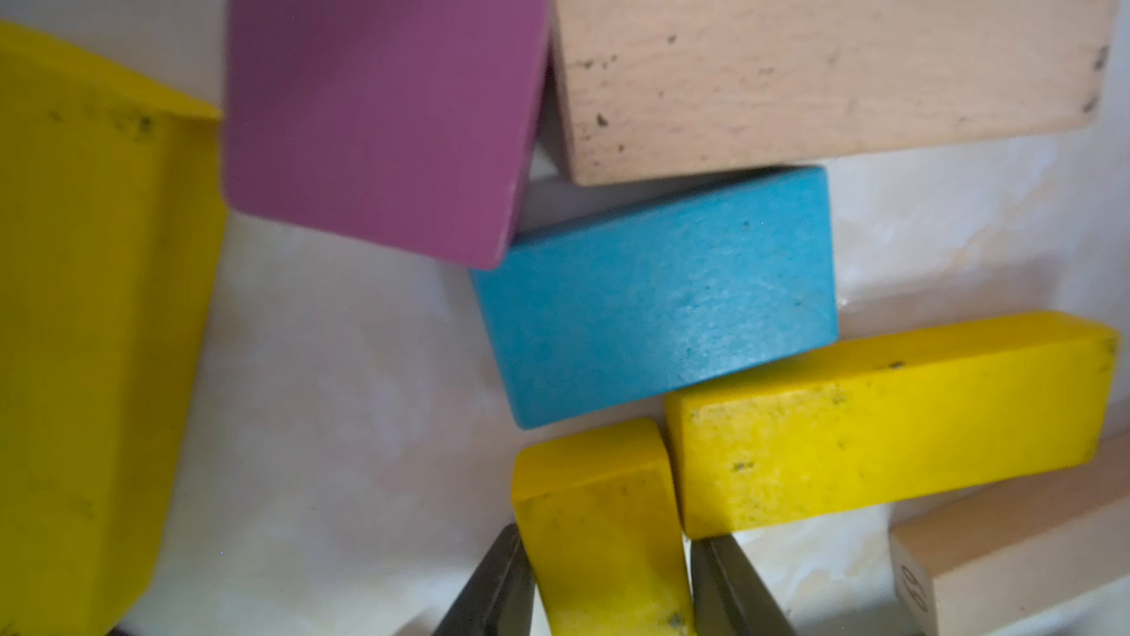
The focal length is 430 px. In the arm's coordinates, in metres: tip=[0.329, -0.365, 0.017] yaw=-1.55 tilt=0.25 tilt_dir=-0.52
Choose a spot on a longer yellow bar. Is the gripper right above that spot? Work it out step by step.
Longer yellow bar: pixel (888, 415)
Going straight down, the gripper lands at: (609, 548)
Gap right in the image ≈ 0.055 m
Gap up in the image ≈ 0.031 m
Image right, in the arm's axes = (cos(yaw), sin(yaw)) = (cos(-1.55), sin(-1.55)) = (0.021, -1.000)
Image up, in the arm's axes = (-sin(yaw), cos(yaw)) = (1.000, 0.021)
Move = gap right × image right + gap up × image up = 0.055 × (0.021, -1.000) + 0.031 × (1.000, 0.021) = (0.032, -0.054) m
Target = tip + move = (0.329, -0.365) + (0.032, -0.054) = (0.361, -0.419) m
Length of the move = √(0.032² + (-0.054)²) = 0.063 m
Lined up (within 0.02 m)? 0.063 ≥ 0.02, so no
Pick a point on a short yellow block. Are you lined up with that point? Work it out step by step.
Short yellow block: pixel (602, 521)
Going straight down, the gripper lands at: (609, 548)
Gap right in the image ≈ -0.003 m
Gap up in the image ≈ 0.016 m
Image right, in the arm's axes = (cos(yaw), sin(yaw)) = (cos(-1.55), sin(-1.55)) = (0.021, -1.000)
Image up, in the arm's axes = (-sin(yaw), cos(yaw)) = (1.000, 0.021)
Move = gap right × image right + gap up × image up = -0.003 × (0.021, -1.000) + 0.016 × (1.000, 0.021) = (0.016, 0.003) m
Target = tip + move = (0.329, -0.365) + (0.016, 0.003) = (0.345, -0.362) m
Length of the move = √(0.016² + 0.003²) = 0.016 m
Lined up (within 0.02 m)? 0.016 < 0.02, so yes
